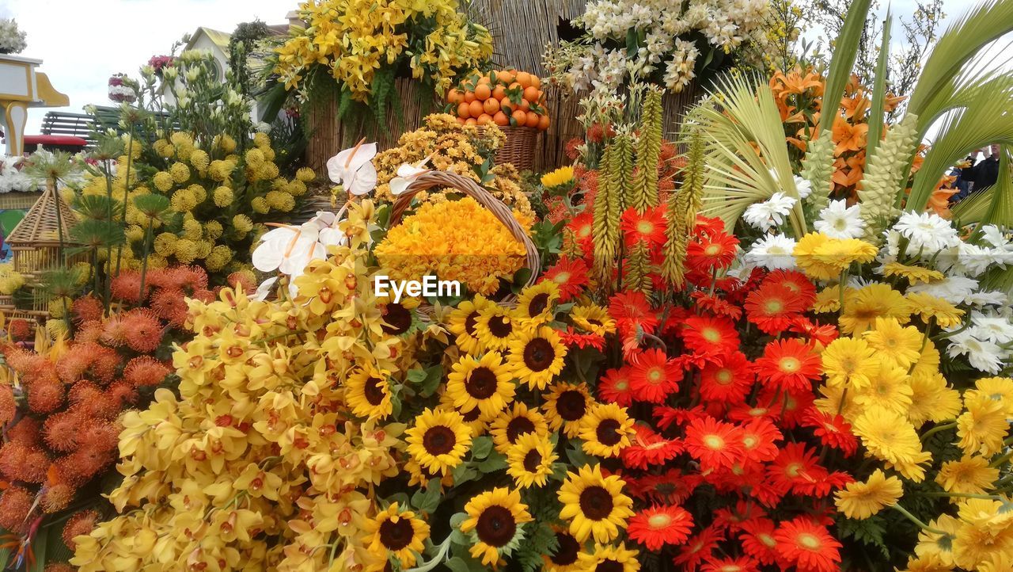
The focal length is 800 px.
**Question:** Find the true width of the basket of oranges at (505, 111).
**Answer:** 34 centimeters

**Question:** Q: distance between the white chrysanthemum at (926, 232) and the sunflower at (593, 504)?
**Answer:** 86 centimeters

**Question:** What's the sunflower at (593, 504)'s width?
**Answer:** 12 centimeters

**Question:** what's the real distance the red gerbera daisy at (661, 527) to the basket of oranges at (505, 111)
**Answer:** 199 centimeters

